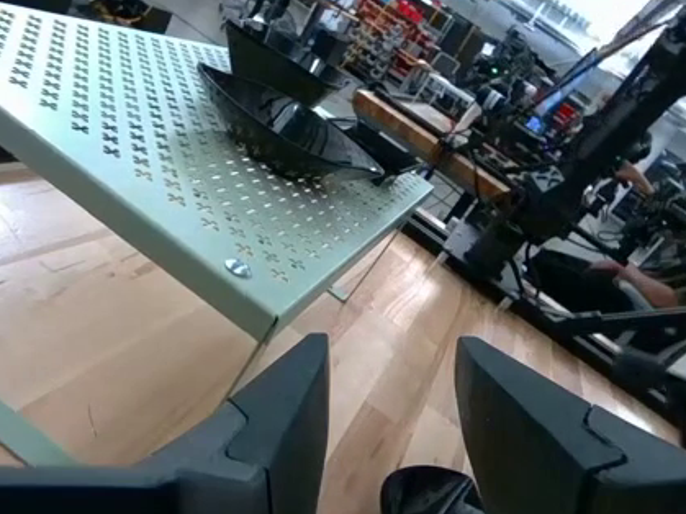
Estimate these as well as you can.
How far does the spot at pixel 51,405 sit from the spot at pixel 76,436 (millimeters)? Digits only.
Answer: 22
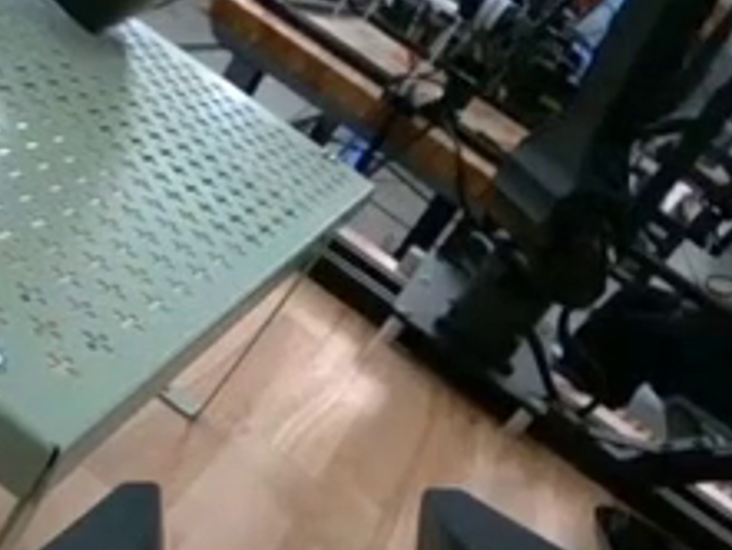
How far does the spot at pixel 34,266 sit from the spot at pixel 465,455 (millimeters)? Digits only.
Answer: 511
